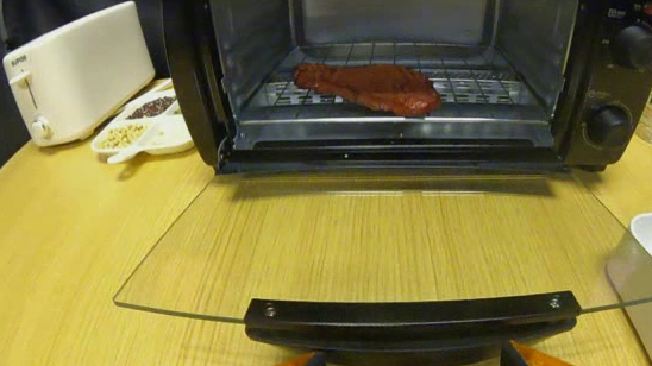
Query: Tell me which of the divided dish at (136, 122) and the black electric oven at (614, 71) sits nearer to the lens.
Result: The black electric oven.
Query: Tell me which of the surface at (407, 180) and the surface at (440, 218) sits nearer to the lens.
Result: The surface at (440, 218).
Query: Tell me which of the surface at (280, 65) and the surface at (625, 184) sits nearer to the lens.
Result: The surface at (625, 184).
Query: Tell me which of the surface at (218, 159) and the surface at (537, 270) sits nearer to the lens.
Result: The surface at (537, 270).
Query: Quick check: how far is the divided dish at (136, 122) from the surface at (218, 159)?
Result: About 187 millimeters.
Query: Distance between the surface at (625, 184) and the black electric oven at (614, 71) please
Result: About 128 millimeters.
